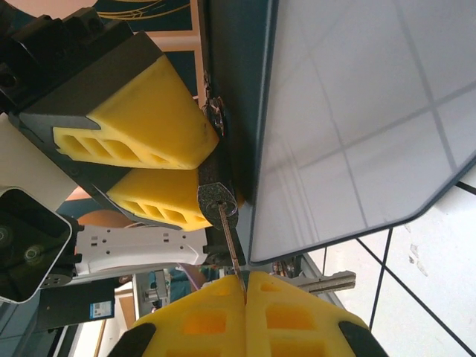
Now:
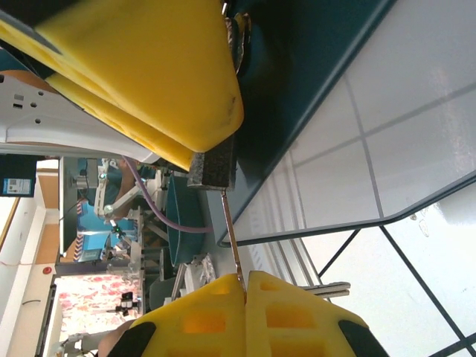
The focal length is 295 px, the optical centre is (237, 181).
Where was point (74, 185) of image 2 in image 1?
[147, 299]
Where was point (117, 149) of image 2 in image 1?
[173, 258]
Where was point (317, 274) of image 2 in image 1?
hidden
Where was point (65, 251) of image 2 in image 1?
out of view
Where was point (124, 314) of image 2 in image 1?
out of view
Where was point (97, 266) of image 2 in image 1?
out of view
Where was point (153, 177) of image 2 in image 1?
[217, 277]
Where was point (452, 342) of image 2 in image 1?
out of view
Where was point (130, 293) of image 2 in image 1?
out of view
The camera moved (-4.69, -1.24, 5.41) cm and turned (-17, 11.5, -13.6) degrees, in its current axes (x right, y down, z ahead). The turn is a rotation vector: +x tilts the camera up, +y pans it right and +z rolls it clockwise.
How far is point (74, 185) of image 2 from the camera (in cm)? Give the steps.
Same point in image 1: (147, 299)
Lens distortion: small
Without the rotation = (147, 299) rotated by (17, -11.5, 13.6) degrees = (69, 181)
Parallax in x = 69 - 74 = -5 px, too small to triangulate
Estimated depth: about 96.0 cm
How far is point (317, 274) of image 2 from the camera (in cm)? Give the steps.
Same point in image 1: hidden, so can't triangulate
Estimated depth: about 30.4 cm
